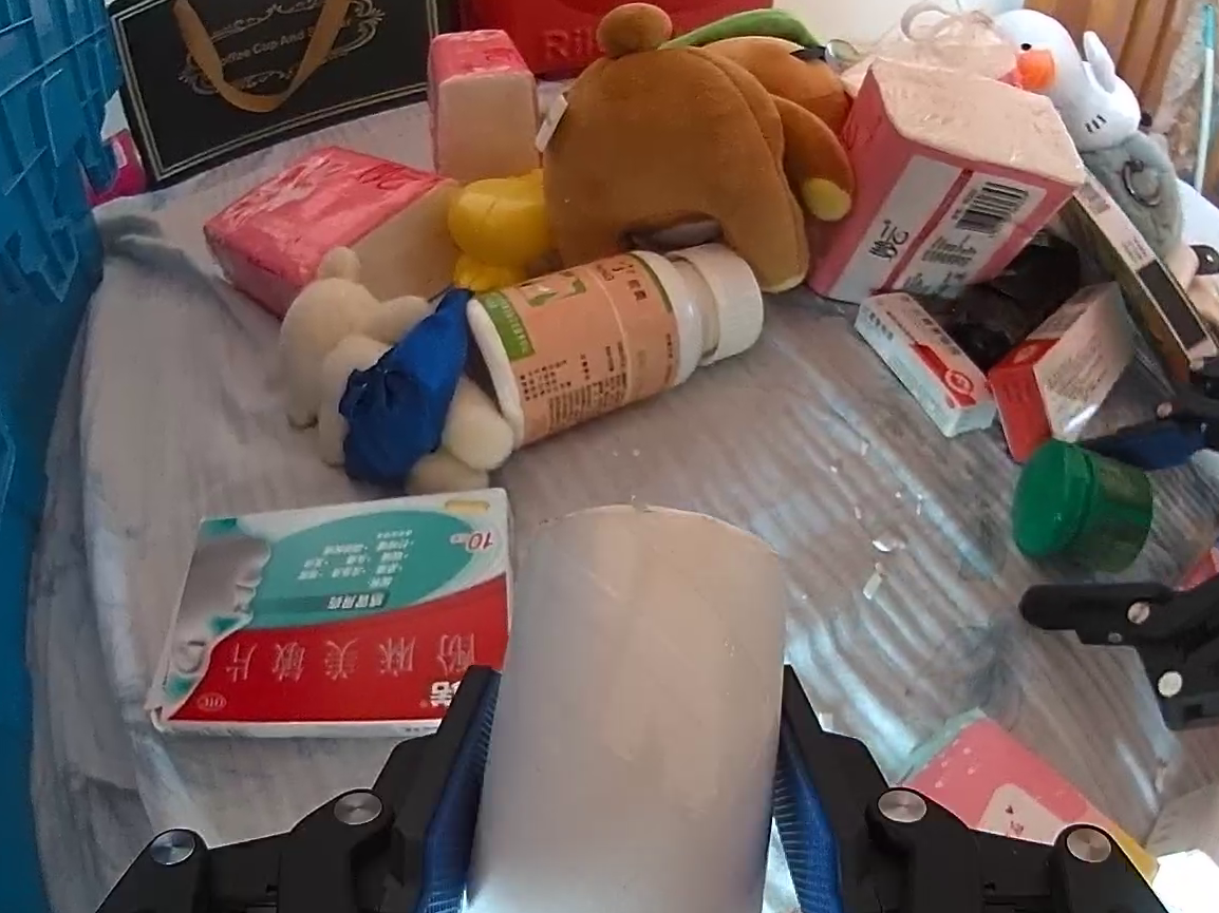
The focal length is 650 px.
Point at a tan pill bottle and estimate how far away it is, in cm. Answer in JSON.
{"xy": [614, 341], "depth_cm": 20.0}
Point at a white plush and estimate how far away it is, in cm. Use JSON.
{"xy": [366, 353], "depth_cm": 19.6}
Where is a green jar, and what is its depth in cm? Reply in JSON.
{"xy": [1081, 505], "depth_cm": 17.7}
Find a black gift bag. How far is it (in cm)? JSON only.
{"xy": [276, 45], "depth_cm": 35.3}
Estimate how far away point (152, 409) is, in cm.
22.2
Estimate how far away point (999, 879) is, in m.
0.065
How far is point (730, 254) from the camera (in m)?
0.222
